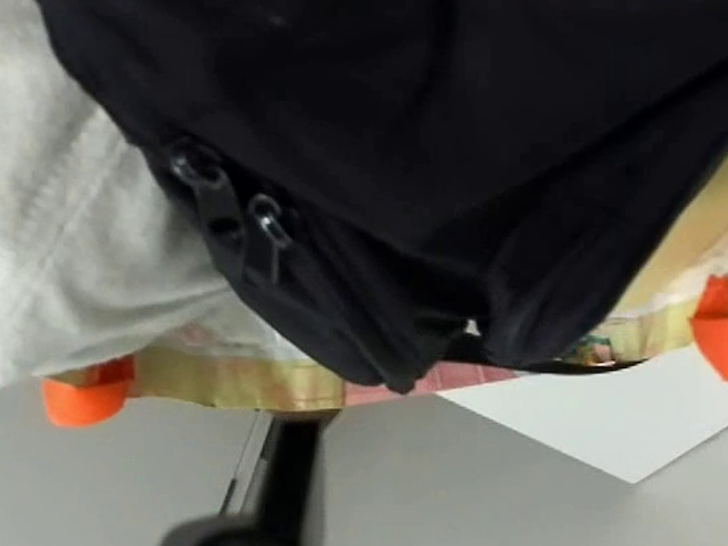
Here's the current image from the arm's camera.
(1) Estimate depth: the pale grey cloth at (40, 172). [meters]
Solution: 0.272 m
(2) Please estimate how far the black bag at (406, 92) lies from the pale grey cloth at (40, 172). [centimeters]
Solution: 10.9 cm
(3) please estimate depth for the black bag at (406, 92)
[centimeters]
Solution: 22.7 cm
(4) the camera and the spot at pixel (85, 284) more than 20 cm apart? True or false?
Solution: True
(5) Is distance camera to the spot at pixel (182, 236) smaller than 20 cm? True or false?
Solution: False
